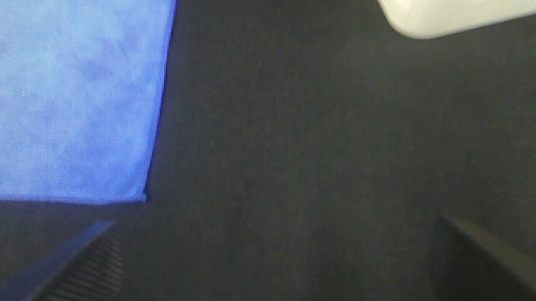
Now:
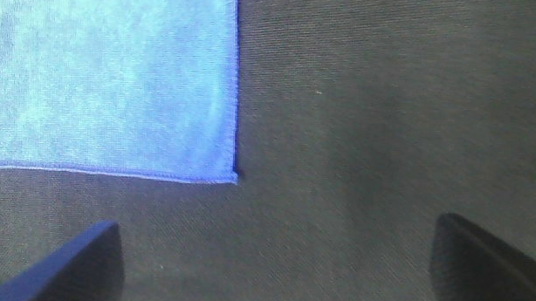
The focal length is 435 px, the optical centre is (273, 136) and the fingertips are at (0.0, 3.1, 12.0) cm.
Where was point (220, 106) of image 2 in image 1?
[140, 150]
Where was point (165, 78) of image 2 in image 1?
[101, 132]
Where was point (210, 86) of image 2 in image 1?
[134, 138]
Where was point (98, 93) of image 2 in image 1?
[43, 143]
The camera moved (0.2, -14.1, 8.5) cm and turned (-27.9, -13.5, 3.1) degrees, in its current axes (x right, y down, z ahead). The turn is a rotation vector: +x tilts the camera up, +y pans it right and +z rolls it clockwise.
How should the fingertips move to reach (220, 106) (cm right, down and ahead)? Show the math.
In image 1: (140, 150)
Lens distortion: small
Without the rotation = (140, 150) rotated by (27.9, 13.5, -3.1) degrees = (235, -68)
Parallax in y = -68 - 106 = -174 px
Pixels from centre = -68 - 136 = -204 px
Depth = (focal length * move down - pixels from centre * move ahead) / parallax = (435 * (-14.1) - (-204) * 8.5) / (-174) = (-6133.5 - (-1734)) / (-174) = -4399.5 / (-174) = 25.3 cm
Right of the camera = (x - centre x) * depth / focal length = (220 - 273) * 25.3 / 435 = -3.1 cm
Down from the camera = (y - centre y) * depth / focal length = (106 - 136) * 25.3 / 435 = -1.7 cm
Offset = (right, down, depth) - fingertips = (-3.1, -1.7, 25.3) - (0.0, 3.1, 12.0) = (-3.1, -4.8, 13.3) cm
Is that point where the fingertips would close? no
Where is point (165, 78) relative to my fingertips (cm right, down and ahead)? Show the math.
In image 1: (101, 132)
Lens distortion: small
Without the rotation = (101, 132) rotated by (27.9, 13.5, -3.1) degrees = (193, -84)
Parallax in y = -84 - 78 = -162 px
Pixels from centre = -84 - 136 = -220 px
Depth = (focal length * move down - pixels from centre * move ahead) / parallax = (435 * (-14.1) - (-220) * 8.5) / (-162) = (-6133.5 - (-1870)) / (-162) = -4263.5 / (-162) = 26.3 cm
Right of the camera = (x - centre x) * depth / focal length = (165 - 273) * 26.3 / 435 = -6.5 cm
Down from the camera = (y - centre y) * depth / focal length = (78 - 136) * 26.3 / 435 = -3.5 cm
Offset = (right, down, depth) - fingertips = (-6.5, -3.5, 26.3) - (0.0, 3.1, 12.0) = (-6.5, -6.6, 14.3) cm
Is that point where the fingertips would close? no
